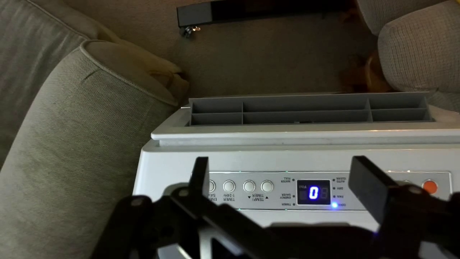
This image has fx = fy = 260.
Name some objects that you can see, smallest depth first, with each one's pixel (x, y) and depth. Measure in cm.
- white portable air conditioner: [285, 158], 32.9 cm
- beige fabric sofa: [80, 102], 47.3 cm

